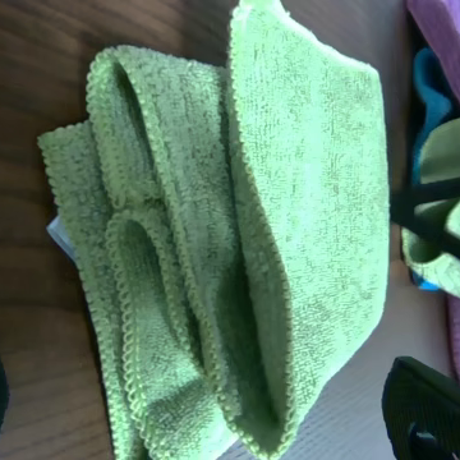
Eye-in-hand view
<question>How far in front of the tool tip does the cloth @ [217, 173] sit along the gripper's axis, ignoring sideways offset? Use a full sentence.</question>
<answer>Along the gripper's pointing direction, the cloth @ [217, 173] lies ahead of the fingertips by 4.5 cm.</answer>
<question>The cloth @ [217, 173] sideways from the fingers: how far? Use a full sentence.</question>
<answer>The horizontal offset in the image from the tool tip to the cloth @ [217, 173] is 0.8 cm right.</answer>
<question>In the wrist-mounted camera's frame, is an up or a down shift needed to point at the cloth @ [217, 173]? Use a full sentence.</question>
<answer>In the gripper's camera frame, the direction toward the cloth @ [217, 173] is up.</answer>
